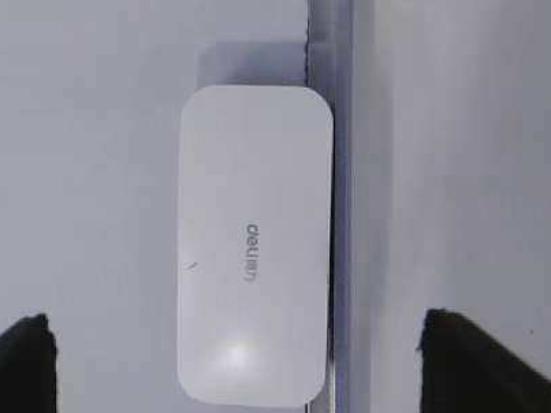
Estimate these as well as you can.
**Which side would I find the eraser located at (254, 248) on relative to my fingers, left or right?**
Right.

**Tell me the distance from the viewpoint to the eraser located at (254, 248). Roughly is fine.**
Approx. 266 millimeters.

